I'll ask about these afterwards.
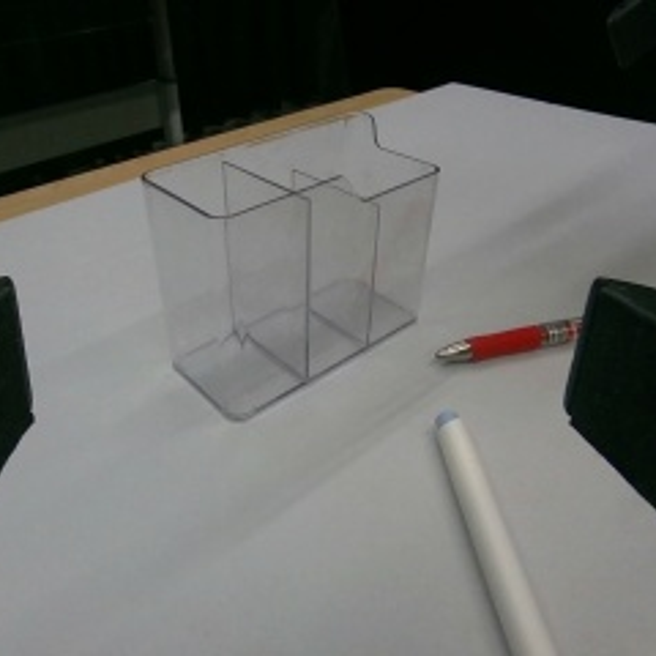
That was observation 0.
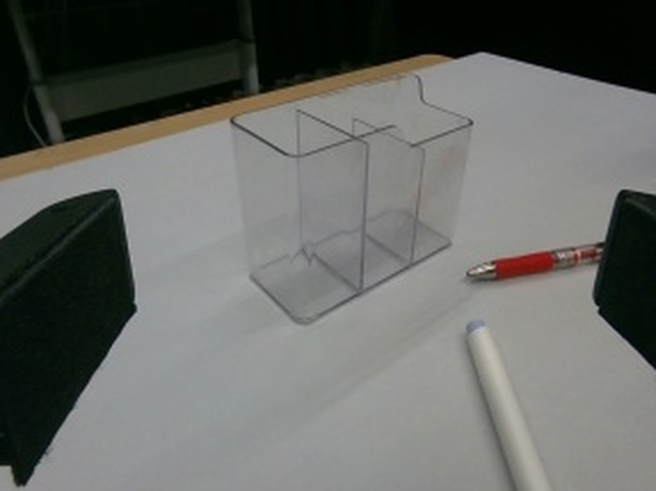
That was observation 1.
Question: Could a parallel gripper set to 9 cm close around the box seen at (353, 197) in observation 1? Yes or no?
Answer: no

